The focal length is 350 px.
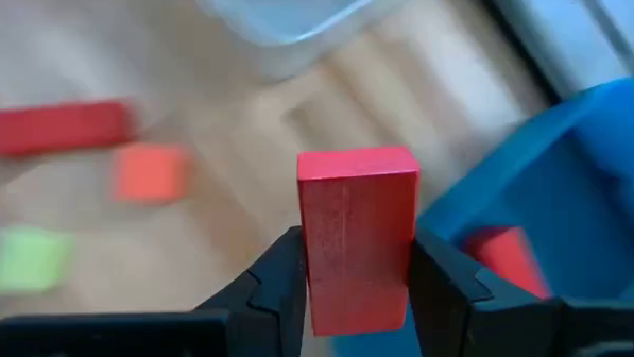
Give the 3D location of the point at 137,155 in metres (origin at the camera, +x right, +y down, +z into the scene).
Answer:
(-0.099, -0.013, 0.190)

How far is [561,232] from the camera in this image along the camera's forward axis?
279mm

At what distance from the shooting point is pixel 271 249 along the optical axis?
8.9 centimetres

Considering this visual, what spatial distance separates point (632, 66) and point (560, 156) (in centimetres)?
10.3

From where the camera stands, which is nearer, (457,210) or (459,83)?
(457,210)

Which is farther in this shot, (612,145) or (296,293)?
(612,145)

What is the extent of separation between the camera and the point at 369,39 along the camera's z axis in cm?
25.7

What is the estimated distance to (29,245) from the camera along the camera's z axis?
0.19 metres

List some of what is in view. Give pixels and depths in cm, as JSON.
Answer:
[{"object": "deep red bar", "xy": [355, 238], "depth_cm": 9.2}]

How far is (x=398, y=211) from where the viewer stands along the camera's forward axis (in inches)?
3.51

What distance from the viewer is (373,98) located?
25.7cm

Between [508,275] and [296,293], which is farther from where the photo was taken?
[508,275]

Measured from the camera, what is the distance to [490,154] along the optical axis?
0.27m

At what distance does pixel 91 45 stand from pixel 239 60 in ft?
0.30

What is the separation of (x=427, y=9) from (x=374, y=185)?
9.37 inches

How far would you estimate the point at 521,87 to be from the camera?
0.28 meters

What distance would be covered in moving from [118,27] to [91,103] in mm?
58

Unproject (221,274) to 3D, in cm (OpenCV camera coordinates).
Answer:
(-6.3, 6.3, 22.6)
